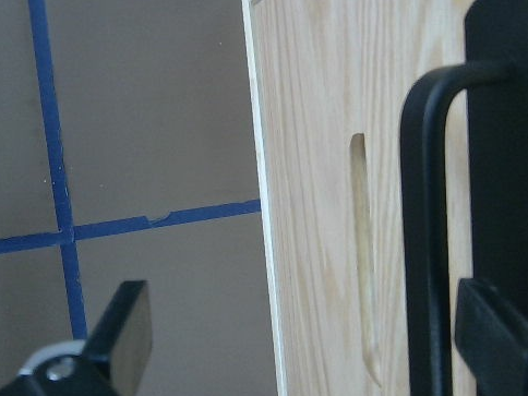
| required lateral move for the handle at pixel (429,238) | Right. |
